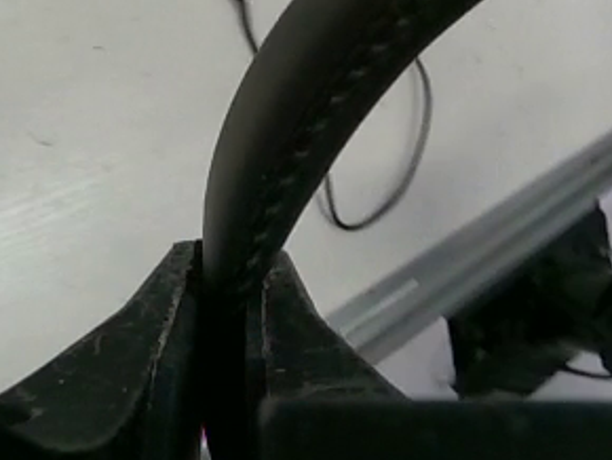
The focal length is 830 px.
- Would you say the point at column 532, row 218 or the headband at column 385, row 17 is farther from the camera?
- the point at column 532, row 218
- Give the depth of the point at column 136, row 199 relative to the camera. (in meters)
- 0.400 m
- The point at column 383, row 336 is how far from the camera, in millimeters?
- 534 mm
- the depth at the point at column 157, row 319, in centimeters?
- 10.5 cm
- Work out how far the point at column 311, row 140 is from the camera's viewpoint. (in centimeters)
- 10.1 cm
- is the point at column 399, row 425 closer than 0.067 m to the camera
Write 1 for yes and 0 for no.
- 1
